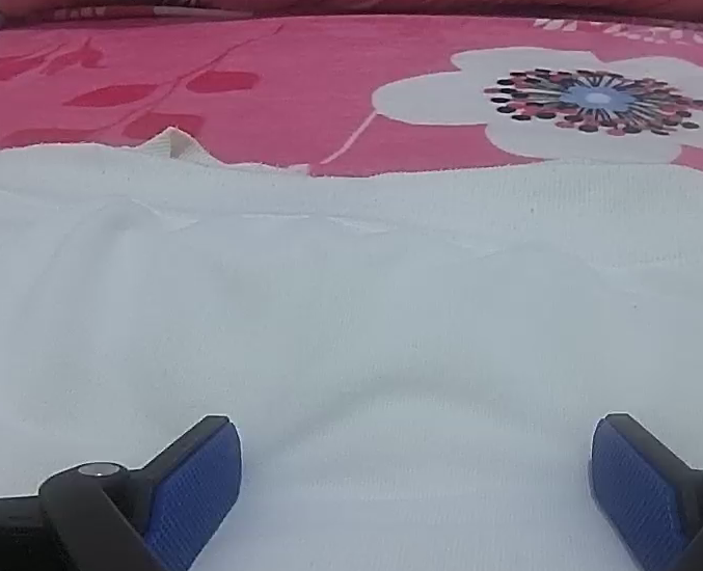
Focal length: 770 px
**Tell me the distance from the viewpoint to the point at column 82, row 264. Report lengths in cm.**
19.1cm, roughly.

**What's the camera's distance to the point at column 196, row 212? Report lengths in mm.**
The depth is 225mm.

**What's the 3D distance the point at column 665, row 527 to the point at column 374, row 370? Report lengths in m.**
Estimated: 0.072m.

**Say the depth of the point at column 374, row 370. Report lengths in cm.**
It's roughly 15.7cm from the lens.

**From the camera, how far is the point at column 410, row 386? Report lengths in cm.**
I'd estimate 15.6cm.

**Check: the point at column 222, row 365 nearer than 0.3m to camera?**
Yes.

